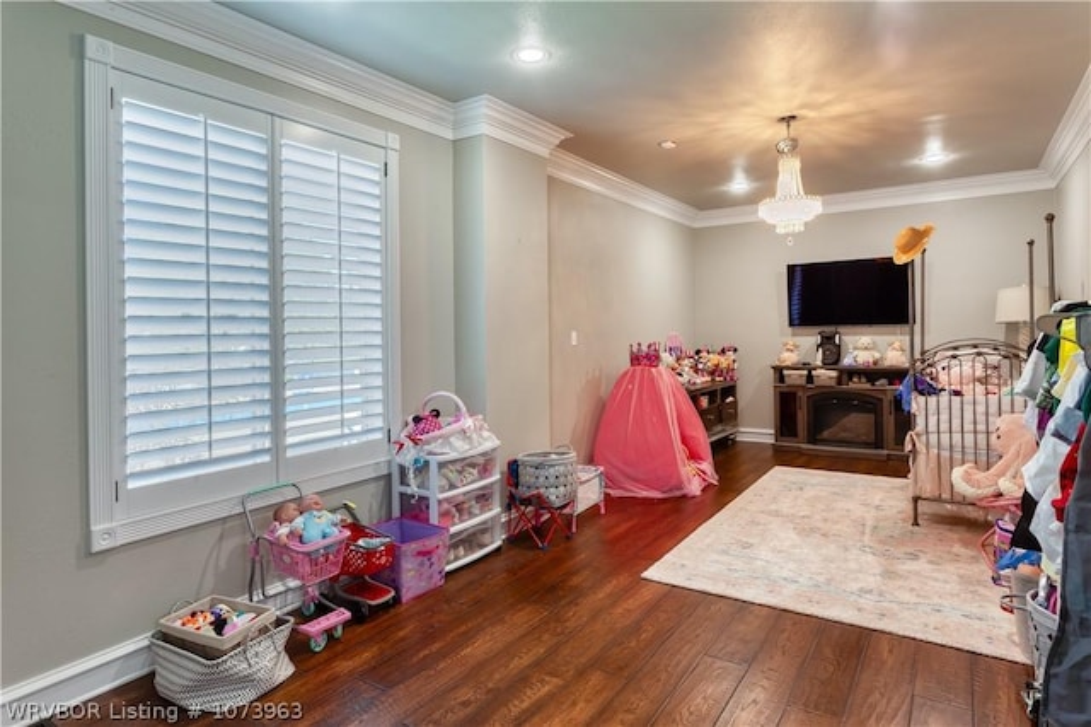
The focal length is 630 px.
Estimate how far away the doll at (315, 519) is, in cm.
263.7
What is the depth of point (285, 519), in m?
2.715
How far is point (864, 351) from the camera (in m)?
6.242
